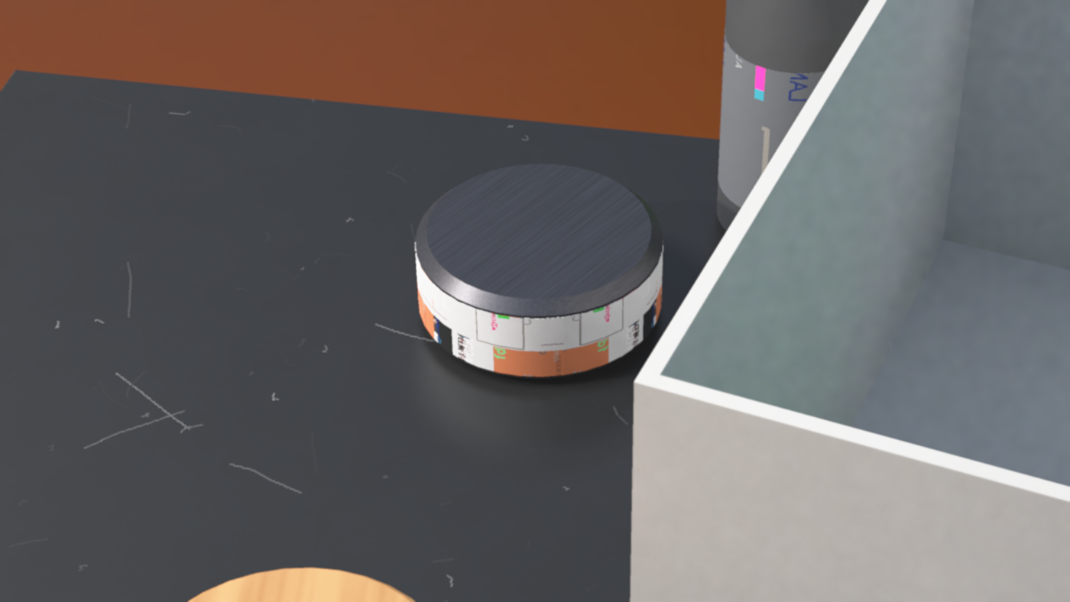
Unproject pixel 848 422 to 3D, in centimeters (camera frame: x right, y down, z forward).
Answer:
(10.1, 3.9, 70.5)

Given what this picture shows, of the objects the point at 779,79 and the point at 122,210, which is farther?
the point at 122,210

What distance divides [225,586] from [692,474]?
12.3 centimetres

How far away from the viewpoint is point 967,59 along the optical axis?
74.1 centimetres

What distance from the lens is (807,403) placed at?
2.085 feet

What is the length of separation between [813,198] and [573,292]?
155 mm

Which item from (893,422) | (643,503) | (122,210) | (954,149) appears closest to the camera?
(643,503)

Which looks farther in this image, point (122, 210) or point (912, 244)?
point (122, 210)

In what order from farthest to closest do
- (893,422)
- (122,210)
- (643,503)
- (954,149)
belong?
1. (122,210)
2. (954,149)
3. (893,422)
4. (643,503)

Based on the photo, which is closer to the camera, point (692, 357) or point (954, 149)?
point (692, 357)

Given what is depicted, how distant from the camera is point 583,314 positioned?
2.352 ft

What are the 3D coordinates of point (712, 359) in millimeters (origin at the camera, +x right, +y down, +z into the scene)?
(42, 14, 519)

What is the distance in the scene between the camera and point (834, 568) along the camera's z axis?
485 mm

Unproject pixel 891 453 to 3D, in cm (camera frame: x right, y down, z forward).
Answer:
(7.5, 3.2, 45.8)

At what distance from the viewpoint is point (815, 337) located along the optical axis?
623mm

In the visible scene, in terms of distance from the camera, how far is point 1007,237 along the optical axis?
77.7 centimetres

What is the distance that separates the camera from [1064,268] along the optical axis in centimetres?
77.5

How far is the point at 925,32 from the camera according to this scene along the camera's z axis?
663 millimetres

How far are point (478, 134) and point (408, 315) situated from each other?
0.114 metres

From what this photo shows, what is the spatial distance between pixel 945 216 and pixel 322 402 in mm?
233

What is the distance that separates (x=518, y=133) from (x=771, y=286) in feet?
1.013

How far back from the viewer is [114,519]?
27.08 inches

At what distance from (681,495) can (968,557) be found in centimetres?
6.6
